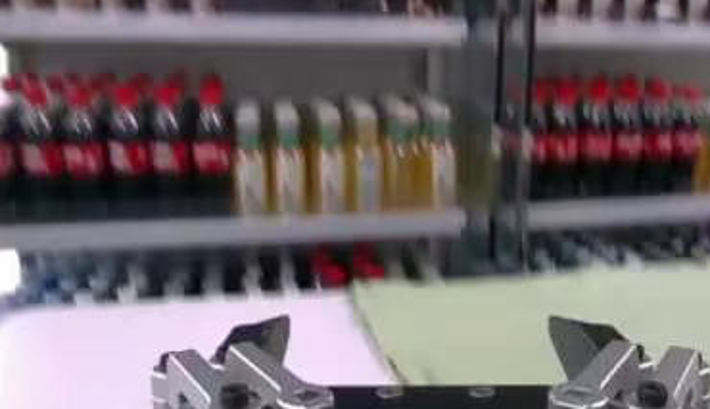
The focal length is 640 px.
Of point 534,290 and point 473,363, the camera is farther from point 534,290.
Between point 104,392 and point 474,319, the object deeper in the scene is point 474,319.
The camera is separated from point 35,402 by 37.5 cm.
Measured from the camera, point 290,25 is 78.7 cm away.
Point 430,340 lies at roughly 44.2 cm from the camera.
